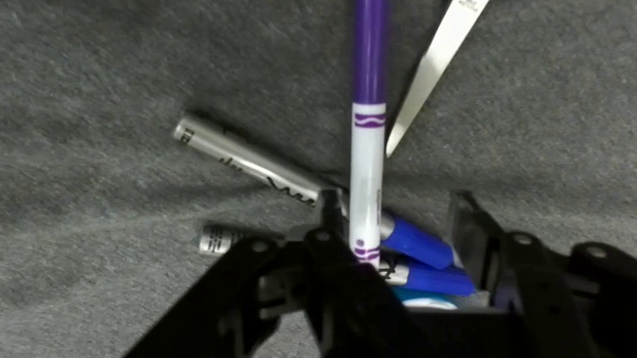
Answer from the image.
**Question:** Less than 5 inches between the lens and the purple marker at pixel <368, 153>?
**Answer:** No

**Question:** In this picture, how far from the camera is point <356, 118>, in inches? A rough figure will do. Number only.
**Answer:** 7

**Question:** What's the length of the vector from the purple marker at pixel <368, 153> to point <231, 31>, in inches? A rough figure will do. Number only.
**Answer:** 3

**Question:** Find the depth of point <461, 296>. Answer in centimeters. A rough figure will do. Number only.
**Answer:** 26

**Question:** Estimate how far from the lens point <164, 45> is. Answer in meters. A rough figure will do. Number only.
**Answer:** 0.17

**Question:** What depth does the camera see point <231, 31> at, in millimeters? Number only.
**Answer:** 168

